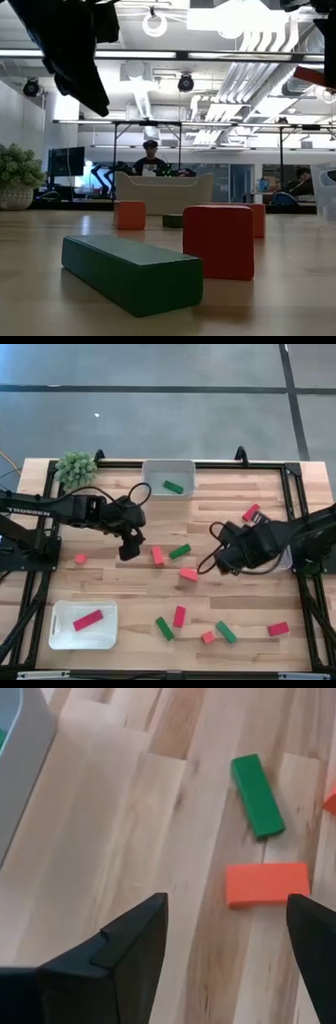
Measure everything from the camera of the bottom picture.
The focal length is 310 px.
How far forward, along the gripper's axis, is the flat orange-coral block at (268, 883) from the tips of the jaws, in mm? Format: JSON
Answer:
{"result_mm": 112}
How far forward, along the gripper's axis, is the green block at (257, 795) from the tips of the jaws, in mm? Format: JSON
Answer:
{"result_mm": 170}
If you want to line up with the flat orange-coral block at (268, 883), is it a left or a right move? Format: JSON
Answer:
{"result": "right"}
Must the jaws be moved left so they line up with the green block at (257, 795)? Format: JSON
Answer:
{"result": false}
